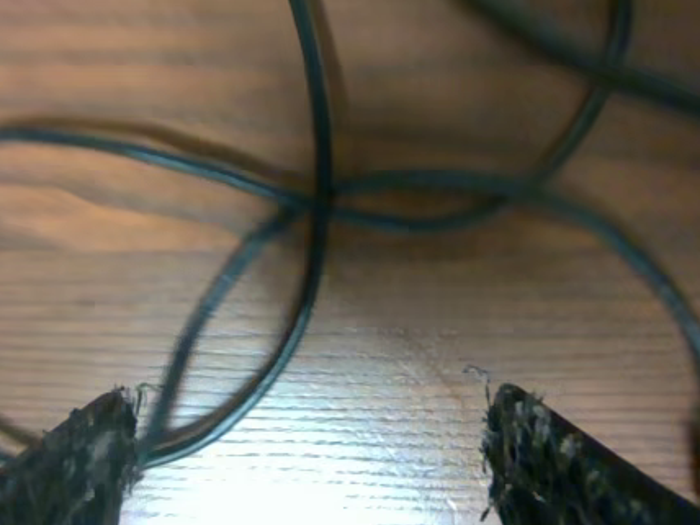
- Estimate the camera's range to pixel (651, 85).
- About 16 cm.
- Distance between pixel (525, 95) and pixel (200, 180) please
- About 10 cm.
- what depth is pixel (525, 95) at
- About 16 cm.
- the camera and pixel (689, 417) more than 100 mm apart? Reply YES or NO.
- YES.
